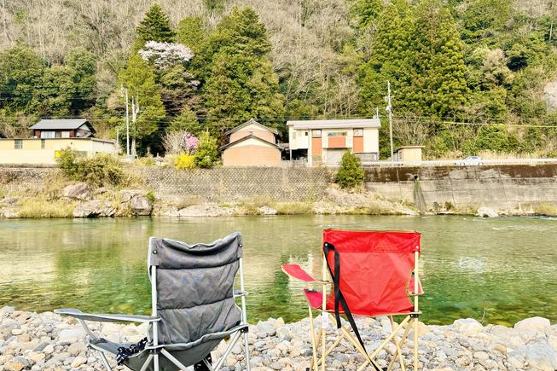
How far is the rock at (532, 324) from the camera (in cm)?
396.5
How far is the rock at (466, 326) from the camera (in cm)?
376.0
